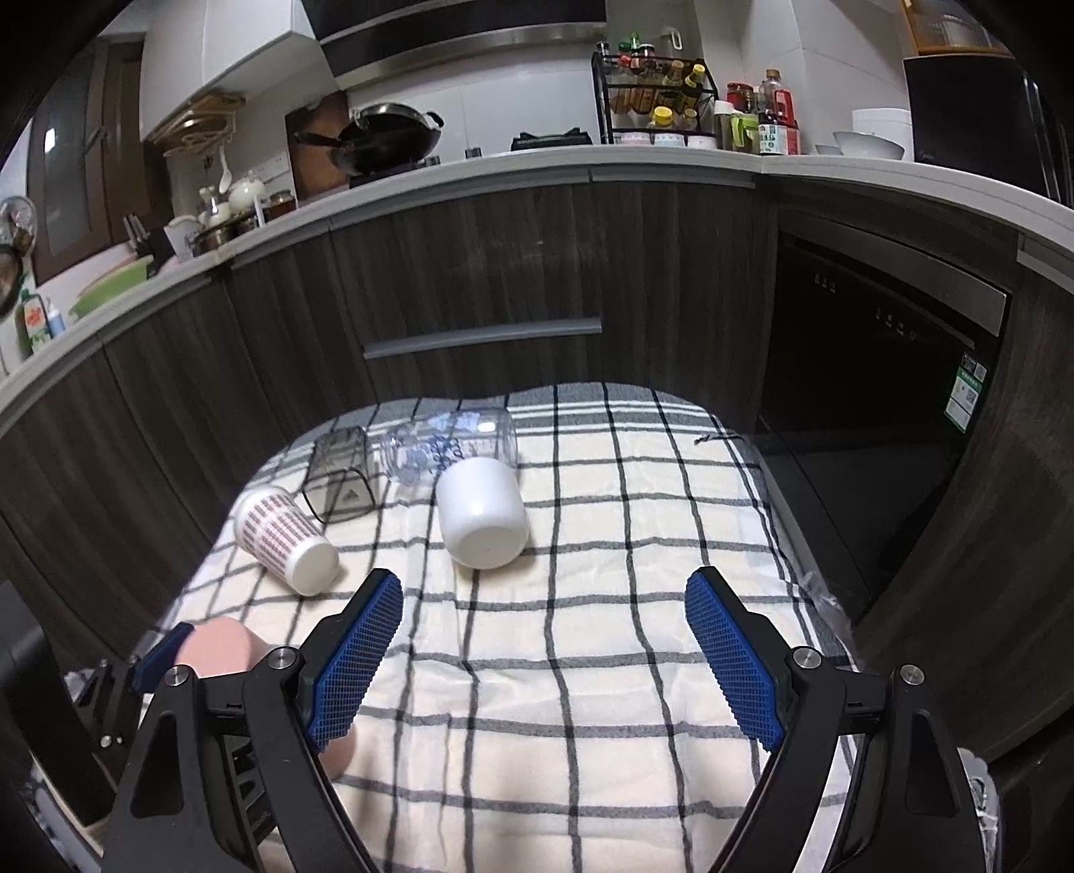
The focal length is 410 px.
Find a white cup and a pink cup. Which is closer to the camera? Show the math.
White cup: at (478, 498), depth ≈ 29.2 cm
Pink cup: at (221, 647), depth ≈ 14.4 cm
Compare the depths: 14.4 < 29.2
Closer to the camera: pink cup
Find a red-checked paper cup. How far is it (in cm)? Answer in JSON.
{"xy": [274, 528], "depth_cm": 28.5}
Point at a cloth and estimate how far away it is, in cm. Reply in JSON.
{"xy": [546, 716], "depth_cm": 21.3}
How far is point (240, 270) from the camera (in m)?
0.79
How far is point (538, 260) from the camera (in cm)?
80.8
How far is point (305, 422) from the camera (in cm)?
108.4
